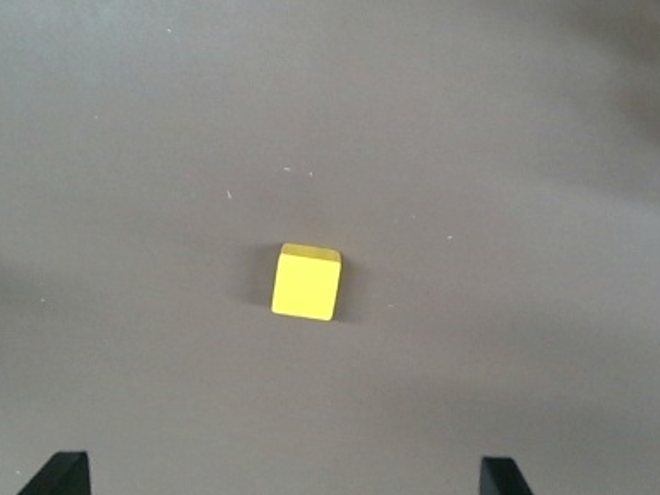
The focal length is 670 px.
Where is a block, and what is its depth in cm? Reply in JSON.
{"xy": [307, 283], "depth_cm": 53.0}
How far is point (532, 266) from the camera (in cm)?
57.4
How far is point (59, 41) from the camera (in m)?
0.546
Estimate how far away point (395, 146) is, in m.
0.558
